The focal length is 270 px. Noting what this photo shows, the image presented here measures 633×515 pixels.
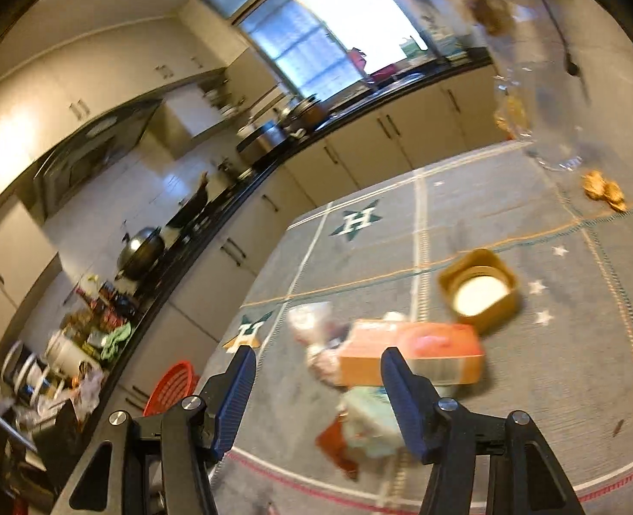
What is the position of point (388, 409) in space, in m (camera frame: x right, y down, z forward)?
(0.046, 0.096, 0.144)

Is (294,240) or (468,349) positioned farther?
(294,240)

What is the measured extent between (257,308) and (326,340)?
0.706 ft

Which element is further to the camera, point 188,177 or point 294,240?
point 188,177

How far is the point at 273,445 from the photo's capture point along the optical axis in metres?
0.215

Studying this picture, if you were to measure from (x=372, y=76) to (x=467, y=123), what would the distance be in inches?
29.79

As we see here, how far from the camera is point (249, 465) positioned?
20.6 cm

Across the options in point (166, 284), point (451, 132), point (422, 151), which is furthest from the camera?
point (422, 151)

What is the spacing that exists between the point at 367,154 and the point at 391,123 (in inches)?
9.59

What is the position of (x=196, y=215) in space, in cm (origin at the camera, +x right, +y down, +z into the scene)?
(-67.3, -24.7, 137.1)

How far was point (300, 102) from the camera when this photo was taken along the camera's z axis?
1.657 m

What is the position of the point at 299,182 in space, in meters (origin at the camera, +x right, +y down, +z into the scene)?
(-0.110, -0.500, 1.717)

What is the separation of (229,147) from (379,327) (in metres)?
2.233

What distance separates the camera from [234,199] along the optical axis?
132.3cm

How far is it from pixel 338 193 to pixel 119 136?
4.589 feet

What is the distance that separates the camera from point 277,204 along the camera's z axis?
1.530m

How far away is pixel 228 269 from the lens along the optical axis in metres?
1.173

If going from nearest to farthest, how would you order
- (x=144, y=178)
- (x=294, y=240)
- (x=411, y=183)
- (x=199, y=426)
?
(x=199, y=426)
(x=411, y=183)
(x=294, y=240)
(x=144, y=178)

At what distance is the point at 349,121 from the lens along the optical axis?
1.335m

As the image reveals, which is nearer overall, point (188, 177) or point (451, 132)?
point (451, 132)

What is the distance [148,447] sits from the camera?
0.178 feet

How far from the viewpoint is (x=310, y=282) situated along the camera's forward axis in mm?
403

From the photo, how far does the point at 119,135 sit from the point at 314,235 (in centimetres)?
132.5
